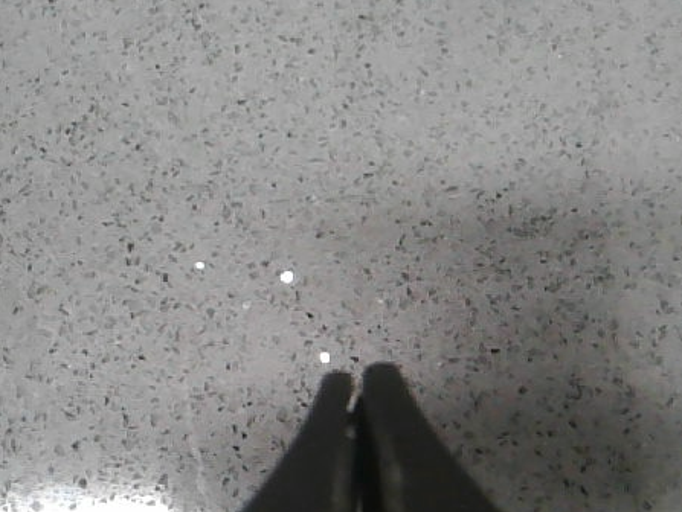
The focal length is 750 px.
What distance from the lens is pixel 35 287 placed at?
23.9 cm

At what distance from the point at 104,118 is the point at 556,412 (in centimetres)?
17.4

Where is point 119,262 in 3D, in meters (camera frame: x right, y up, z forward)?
(-0.070, -0.002, 0.241)

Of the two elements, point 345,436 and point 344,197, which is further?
point 344,197

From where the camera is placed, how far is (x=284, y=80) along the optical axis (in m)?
0.26

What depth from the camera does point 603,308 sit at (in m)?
0.24

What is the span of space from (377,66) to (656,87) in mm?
98

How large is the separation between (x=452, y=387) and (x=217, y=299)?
0.08m

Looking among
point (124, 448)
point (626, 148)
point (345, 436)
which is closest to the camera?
point (345, 436)

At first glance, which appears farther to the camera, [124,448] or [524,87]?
[524,87]

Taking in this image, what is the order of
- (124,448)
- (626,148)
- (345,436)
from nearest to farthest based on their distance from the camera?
1. (345,436)
2. (124,448)
3. (626,148)

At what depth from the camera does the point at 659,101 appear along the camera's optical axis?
25.8 centimetres

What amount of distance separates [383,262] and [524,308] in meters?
0.05

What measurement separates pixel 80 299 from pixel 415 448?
0.575 feet

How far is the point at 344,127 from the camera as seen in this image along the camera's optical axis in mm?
252

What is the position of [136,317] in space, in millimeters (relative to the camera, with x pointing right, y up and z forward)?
(-64, -19, 238)

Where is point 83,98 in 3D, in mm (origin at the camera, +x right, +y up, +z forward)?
(-86, 53, 251)

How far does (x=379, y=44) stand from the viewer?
0.26 metres

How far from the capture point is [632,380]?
0.786 ft

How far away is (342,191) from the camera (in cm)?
24.8

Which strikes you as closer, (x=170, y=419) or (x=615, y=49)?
(x=170, y=419)

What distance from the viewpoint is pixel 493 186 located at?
0.821 ft

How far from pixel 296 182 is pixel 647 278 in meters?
0.12
